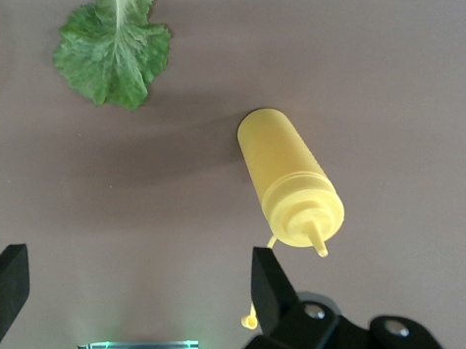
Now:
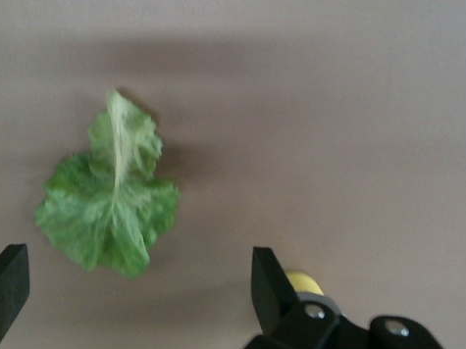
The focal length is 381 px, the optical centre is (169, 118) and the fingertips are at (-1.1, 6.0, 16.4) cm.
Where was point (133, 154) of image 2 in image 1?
out of view
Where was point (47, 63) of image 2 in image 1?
out of view
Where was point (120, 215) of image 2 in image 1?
[122, 54]
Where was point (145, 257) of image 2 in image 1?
[144, 90]
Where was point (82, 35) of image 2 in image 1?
out of view
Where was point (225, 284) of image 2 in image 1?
[211, 119]
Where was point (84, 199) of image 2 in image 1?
[93, 40]
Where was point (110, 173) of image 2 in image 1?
[112, 17]
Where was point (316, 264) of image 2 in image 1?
[288, 102]
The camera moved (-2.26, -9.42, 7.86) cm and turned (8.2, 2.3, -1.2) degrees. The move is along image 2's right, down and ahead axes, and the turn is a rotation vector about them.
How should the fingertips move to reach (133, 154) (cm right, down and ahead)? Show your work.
Same point in image 1: out of view, so can't triangulate
Depth ≈ 31.8 cm
Right of the camera = (x − centre x) × depth ÷ focal length = (133 − 169) × 31.8 ÷ 381 = -3.0 cm
Down from the camera = (y − centre y) × depth ÷ focal length = (154 − 118) × 31.8 ÷ 381 = 3.0 cm
Offset = (right, down, depth) − fingertips = (-3.0, 3.0, 31.8) − (-1.1, 6.0, 16.4) = (-1.9, -3.0, 15.4) cm
Would closing now pinch that exact spot? no
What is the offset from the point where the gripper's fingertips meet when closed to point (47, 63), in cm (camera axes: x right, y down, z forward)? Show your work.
Same point in image 1: out of view, so can't triangulate
Depth ≈ 30.7 cm
Right of the camera = (x − centre x) × depth ÷ focal length = (47 − 169) × 30.7 ÷ 381 = -9.8 cm
Down from the camera = (y − centre y) × depth ÷ focal length = (63 − 118) × 30.7 ÷ 381 = -4.4 cm
Offset = (right, down, depth) − fingertips = (-9.8, -4.4, 30.7) − (-1.1, 6.0, 16.4) = (-8.7, -10.4, 14.3) cm
Would closing now pinch that exact spot? no
